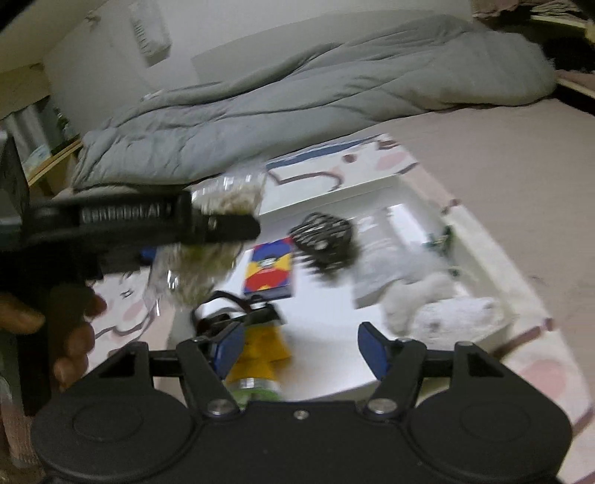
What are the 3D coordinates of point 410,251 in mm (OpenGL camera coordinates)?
(117, 7, -288)

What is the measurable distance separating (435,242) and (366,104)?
1.889 ft

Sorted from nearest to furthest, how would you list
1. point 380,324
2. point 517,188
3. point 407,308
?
1. point 407,308
2. point 380,324
3. point 517,188

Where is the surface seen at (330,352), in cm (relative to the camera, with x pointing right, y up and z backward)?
(2.6, -8.9, -25.4)

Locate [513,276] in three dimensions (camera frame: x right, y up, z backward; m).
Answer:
(0.213, -0.018, -0.223)

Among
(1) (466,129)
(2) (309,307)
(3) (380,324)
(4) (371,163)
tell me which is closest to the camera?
(3) (380,324)

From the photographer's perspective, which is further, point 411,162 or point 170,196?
point 411,162

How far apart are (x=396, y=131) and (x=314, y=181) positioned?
0.31m

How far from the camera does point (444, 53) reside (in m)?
0.66

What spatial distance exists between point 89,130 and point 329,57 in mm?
1269

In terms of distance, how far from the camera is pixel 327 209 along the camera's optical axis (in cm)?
39.4

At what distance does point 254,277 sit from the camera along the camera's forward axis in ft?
1.10

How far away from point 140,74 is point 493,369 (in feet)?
4.95

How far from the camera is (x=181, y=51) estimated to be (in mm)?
901

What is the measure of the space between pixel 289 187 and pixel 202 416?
19.66 inches

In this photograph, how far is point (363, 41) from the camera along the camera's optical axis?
80.5cm

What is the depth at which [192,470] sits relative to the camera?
1.40 inches

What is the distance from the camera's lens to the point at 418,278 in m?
0.24

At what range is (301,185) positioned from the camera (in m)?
0.52

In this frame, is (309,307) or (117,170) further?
(117,170)

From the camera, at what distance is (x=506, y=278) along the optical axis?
0.737 ft

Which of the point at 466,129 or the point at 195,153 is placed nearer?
the point at 466,129

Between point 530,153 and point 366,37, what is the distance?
30.74 inches
